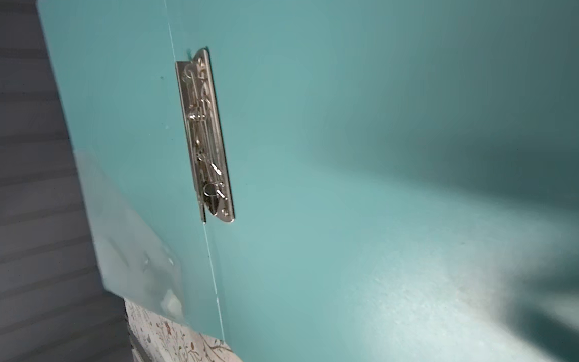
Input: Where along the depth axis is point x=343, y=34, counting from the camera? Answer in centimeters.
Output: Its depth is about 12.2 centimeters.
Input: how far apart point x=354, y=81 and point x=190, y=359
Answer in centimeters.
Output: Around 35.3 centimeters.
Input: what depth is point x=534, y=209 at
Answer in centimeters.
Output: Roughly 8.5 centimeters.
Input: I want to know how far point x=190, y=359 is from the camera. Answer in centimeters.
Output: Close to 36.7 centimeters.
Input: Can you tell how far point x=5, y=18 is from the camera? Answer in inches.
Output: Depth: 20.8 inches.
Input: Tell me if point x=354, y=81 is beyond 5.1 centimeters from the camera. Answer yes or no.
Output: yes
